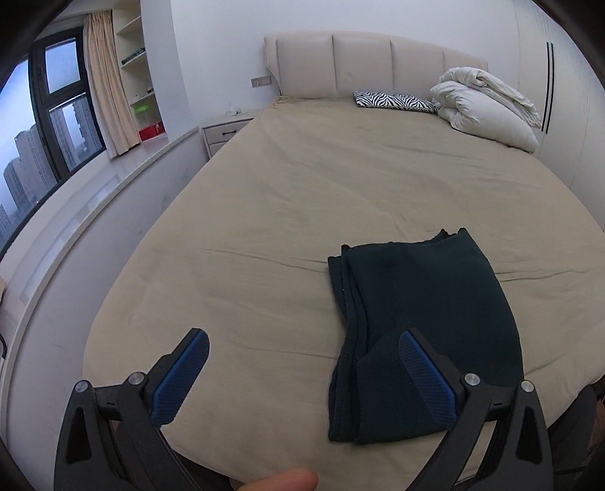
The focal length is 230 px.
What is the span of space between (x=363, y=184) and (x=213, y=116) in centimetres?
229.1

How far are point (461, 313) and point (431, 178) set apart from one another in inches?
17.10

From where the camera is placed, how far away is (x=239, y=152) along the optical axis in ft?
2.43

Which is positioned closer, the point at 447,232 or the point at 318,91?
the point at 447,232

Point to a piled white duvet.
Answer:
[488, 106]

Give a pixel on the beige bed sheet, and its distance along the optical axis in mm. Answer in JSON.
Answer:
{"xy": [303, 189], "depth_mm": 500}

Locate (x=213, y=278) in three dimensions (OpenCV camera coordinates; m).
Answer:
(-0.134, 0.024, 0.337)

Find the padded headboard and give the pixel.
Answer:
(363, 64)

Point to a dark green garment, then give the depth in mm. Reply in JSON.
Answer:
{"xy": [424, 325], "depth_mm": 220}

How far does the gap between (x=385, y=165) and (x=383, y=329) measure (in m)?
0.50

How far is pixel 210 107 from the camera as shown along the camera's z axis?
75.63 inches

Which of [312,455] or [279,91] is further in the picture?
[279,91]

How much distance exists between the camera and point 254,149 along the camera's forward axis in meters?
0.74

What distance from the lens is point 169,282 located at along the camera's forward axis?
0.34 metres

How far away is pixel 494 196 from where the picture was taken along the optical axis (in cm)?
44.7

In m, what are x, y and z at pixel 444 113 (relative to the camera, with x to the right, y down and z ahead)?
(0.909, -0.946, 1.053)

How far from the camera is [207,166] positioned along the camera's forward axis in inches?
26.78

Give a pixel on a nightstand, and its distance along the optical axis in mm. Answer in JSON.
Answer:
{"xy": [223, 134], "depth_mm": 1876}

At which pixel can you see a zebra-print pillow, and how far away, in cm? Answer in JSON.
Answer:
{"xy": [393, 101], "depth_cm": 124.2}

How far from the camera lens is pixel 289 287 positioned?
0.31 meters

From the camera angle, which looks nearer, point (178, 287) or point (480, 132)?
point (178, 287)

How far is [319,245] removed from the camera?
1.204 ft

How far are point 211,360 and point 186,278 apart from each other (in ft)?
0.50
